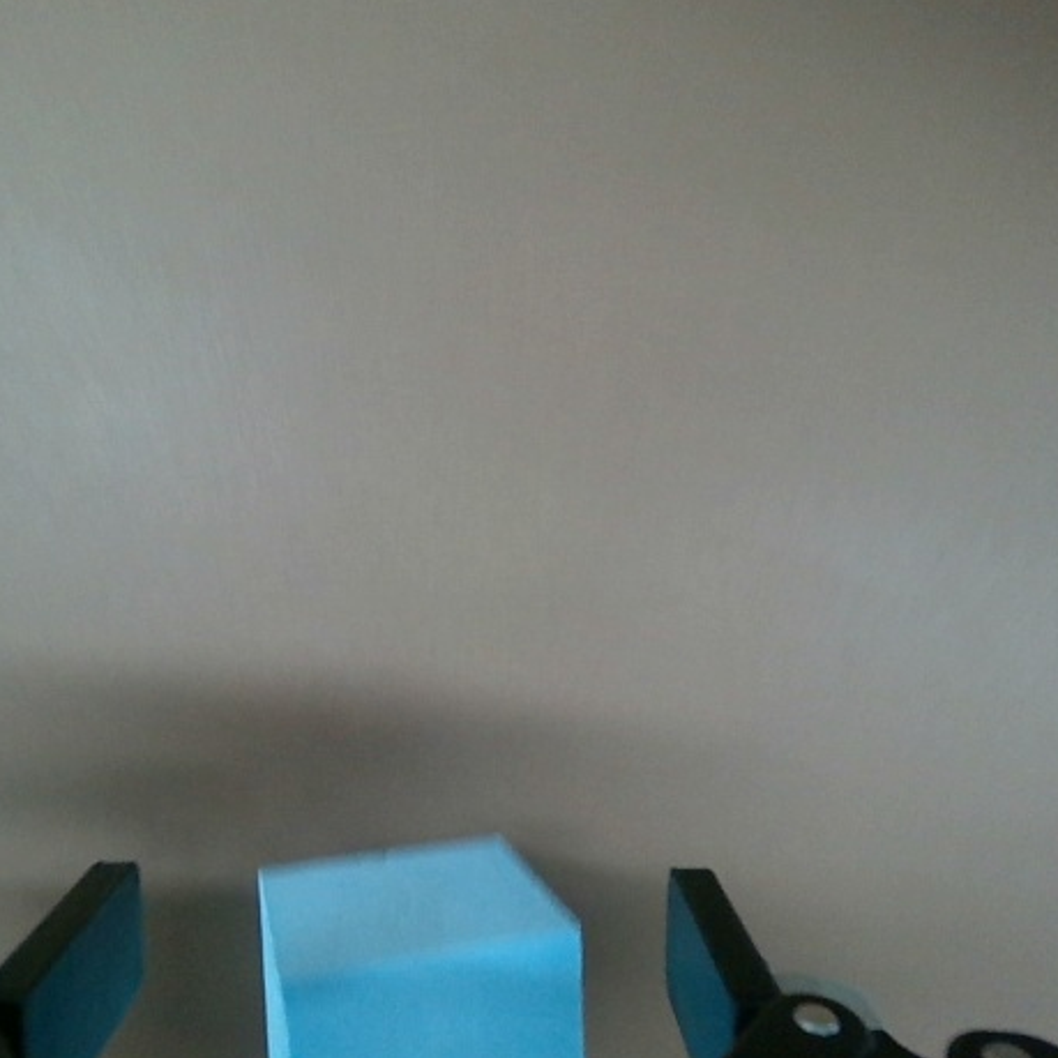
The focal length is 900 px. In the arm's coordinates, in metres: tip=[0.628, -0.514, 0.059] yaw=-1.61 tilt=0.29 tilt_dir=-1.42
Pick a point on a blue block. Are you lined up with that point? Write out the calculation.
Blue block: at (416, 964)
Going straight down, the gripper lands at: (357, 794)
Error right in the picture ≈ -0.001 m
Error up in the picture ≈ -0.011 m
Picture right, in the arm's axes = (cos(yaw), sin(yaw)) = (cos(-1.61), sin(-1.61)) = (-0.039, -0.999)
Picture up, in the arm's axes = (-sin(yaw), cos(yaw)) = (0.999, -0.039)
Move = error right × picture right + error up × picture up = -0.001 × (-0.039, -0.999) + (-0.011) × (0.999, -0.039) = (-0.011, 0.001) m
Target = tip + move = (0.628, -0.514) + (-0.011, 0.001) = (0.617, -0.513) m
Distance to move = √((-0.011)² + 0.001²) = 0.011 m
Lined up (within 0.02 m)? 0.011 < 0.02, so yes
